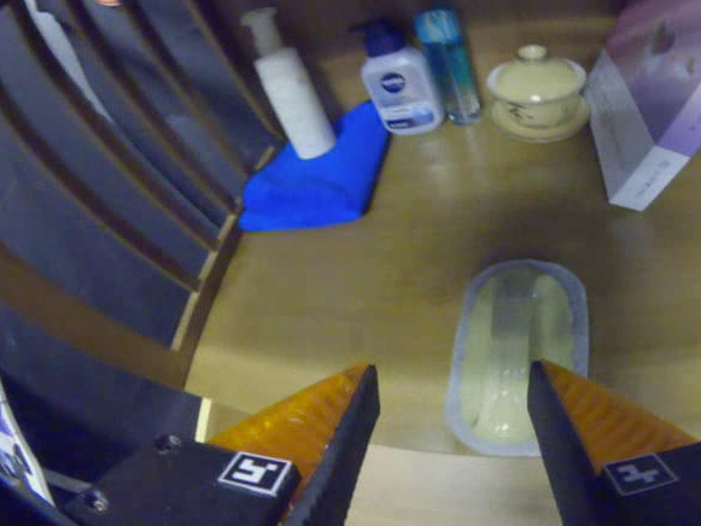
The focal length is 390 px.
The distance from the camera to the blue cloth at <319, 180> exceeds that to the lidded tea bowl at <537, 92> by 99 mm.
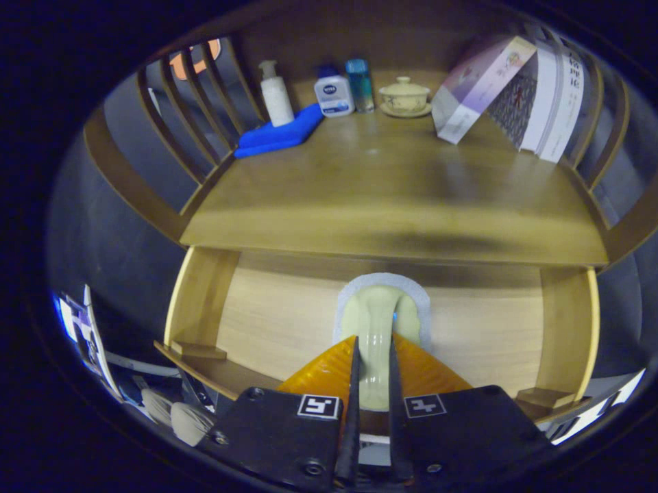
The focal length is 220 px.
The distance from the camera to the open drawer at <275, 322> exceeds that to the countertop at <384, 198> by 88 mm.
